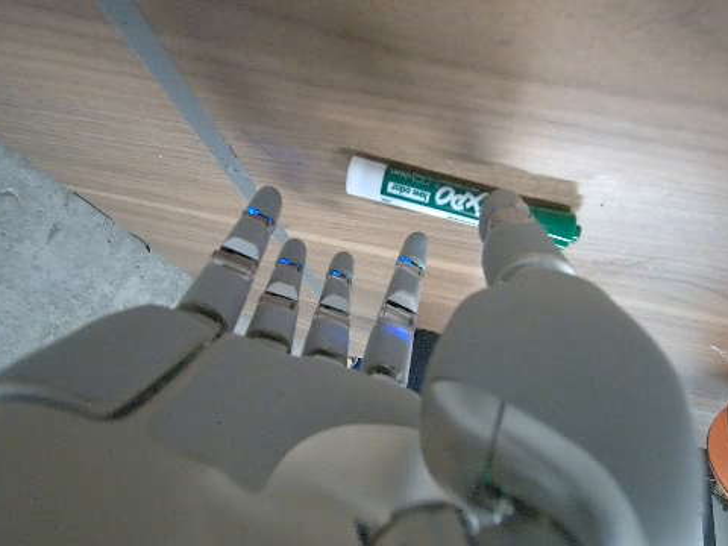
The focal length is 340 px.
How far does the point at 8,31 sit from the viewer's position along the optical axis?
7.00 inches

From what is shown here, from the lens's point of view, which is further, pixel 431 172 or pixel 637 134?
pixel 431 172

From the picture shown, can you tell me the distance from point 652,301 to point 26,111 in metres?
0.430

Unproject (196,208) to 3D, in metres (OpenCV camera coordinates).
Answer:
(-0.140, -0.050, 0.297)

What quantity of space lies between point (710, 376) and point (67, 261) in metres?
0.633

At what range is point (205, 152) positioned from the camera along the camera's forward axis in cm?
21.8

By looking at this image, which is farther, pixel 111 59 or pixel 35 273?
pixel 35 273

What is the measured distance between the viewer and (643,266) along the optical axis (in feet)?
0.606

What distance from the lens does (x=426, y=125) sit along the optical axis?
14.8 cm

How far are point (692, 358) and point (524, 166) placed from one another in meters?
0.271

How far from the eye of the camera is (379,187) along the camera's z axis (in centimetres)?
17.0

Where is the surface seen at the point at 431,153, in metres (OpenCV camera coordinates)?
(0.033, -0.053, 0.161)

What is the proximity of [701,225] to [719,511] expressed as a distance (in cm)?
286.5

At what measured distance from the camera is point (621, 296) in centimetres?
21.9

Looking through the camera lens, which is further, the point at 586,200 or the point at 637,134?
the point at 586,200

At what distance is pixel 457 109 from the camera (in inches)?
5.36

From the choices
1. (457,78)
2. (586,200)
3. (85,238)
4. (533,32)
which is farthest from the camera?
(85,238)

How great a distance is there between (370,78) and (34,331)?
0.397 metres

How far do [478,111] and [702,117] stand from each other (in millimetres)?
75

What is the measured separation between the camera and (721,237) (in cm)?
14.9

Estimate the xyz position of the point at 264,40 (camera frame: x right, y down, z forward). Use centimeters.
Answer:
(-3.8, -8.4, 13.7)

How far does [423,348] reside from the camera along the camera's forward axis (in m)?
0.405

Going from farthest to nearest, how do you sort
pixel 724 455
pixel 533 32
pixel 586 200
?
1. pixel 724 455
2. pixel 586 200
3. pixel 533 32
